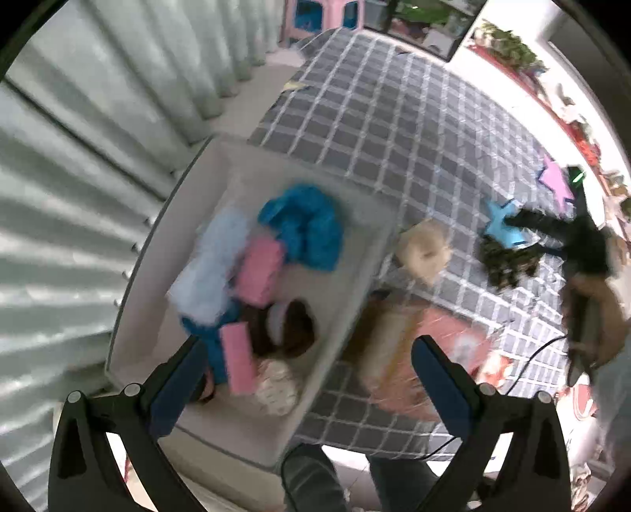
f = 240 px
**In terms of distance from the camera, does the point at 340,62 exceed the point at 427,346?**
Yes

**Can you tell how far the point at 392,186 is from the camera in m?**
0.313

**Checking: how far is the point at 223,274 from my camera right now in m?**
0.240

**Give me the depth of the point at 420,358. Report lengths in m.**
0.093

